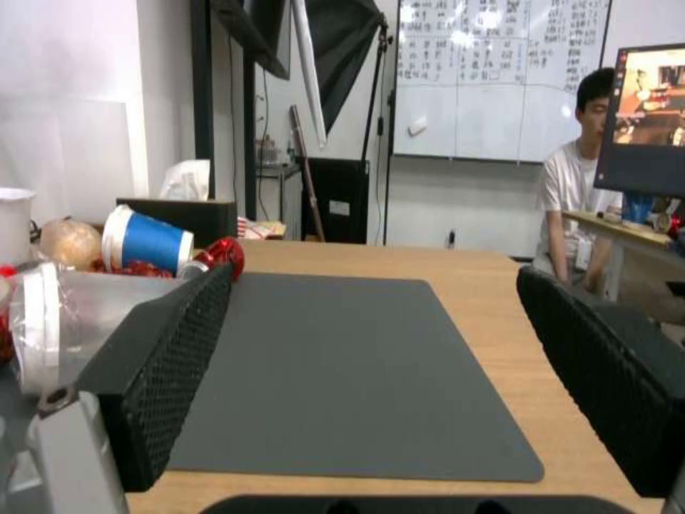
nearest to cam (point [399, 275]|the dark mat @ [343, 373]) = The dark mat @ [343, 373]
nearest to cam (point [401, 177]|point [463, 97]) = Point [463, 97]
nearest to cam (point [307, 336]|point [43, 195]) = Point [307, 336]
